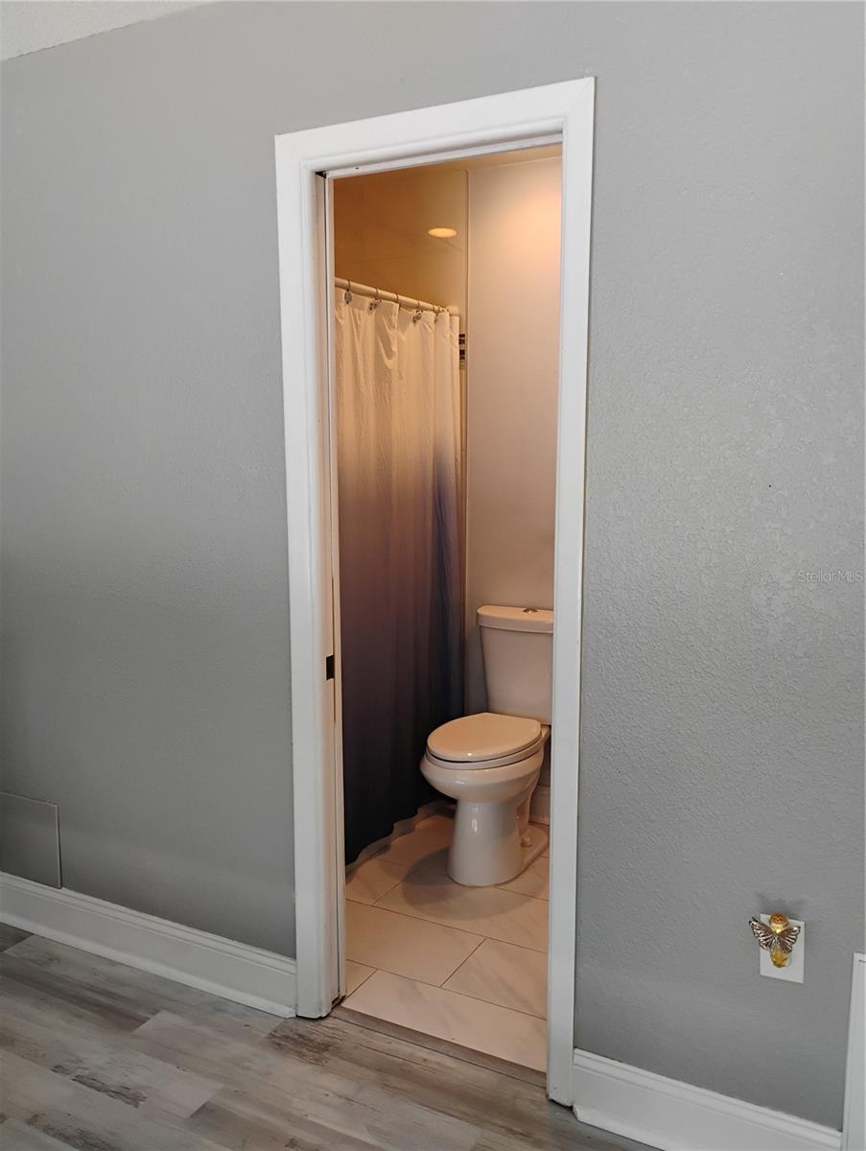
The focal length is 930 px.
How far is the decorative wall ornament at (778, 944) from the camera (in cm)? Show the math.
Edges: (779, 912), (779, 969)
Actual size ≈ 10.7 cm
Size in pixels = 969 - 912 = 57 px
Distance = focal length * actual size / size in pixels = 930 * 10.7 / 57 = 174.6 cm
